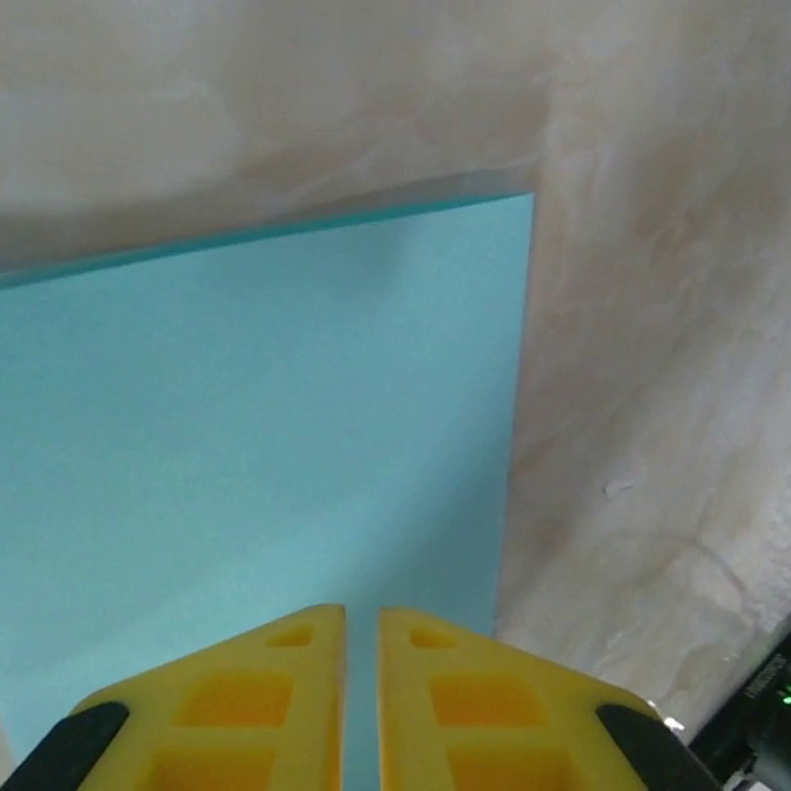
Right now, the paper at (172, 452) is 1.5 inches from the gripper tips.
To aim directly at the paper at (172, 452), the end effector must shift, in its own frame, up.
